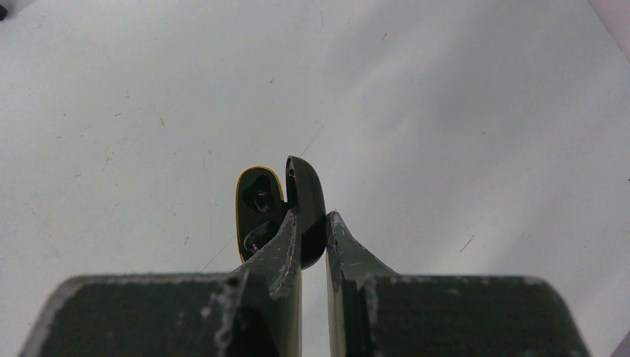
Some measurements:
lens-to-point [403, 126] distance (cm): 33.6
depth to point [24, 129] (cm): 26.9
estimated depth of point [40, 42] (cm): 27.1
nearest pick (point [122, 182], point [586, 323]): point [122, 182]
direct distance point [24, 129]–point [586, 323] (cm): 62.8
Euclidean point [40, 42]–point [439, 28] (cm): 37.9
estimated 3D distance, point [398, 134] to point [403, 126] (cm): 1.0
